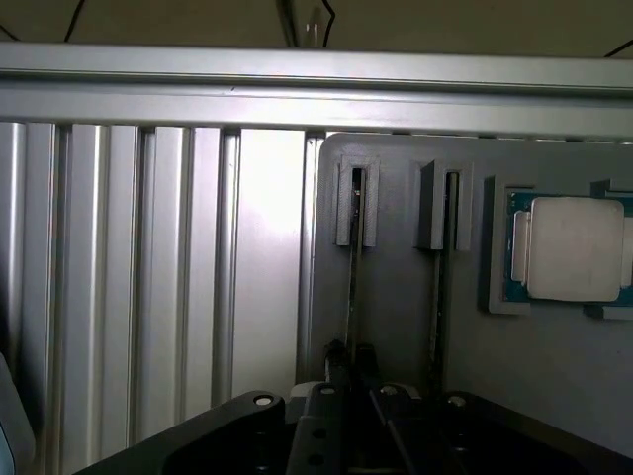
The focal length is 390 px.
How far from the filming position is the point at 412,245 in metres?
0.172

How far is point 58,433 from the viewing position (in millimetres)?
183

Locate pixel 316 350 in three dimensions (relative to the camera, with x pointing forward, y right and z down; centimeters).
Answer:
(17.6, 0.1, 4.9)

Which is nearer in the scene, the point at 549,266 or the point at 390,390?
the point at 390,390

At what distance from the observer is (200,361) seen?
18.2 centimetres

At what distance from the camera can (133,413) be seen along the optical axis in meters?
0.183

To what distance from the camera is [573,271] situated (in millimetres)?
157

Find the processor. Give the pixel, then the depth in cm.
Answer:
(573,248), 15.7 cm

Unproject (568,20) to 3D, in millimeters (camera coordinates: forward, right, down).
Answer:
(1017, 666, -585)

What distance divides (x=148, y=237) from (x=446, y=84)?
0.511 ft

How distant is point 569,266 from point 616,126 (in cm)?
7.4

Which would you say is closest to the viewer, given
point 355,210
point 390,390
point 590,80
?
point 390,390

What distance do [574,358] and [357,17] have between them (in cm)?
106.6

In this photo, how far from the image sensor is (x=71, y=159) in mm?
183

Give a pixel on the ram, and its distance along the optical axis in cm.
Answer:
[353,287], 16.8 cm

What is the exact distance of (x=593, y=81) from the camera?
176mm

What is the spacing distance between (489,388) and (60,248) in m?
0.208

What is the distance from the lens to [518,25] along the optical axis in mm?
1018

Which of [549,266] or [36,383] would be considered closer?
[549,266]
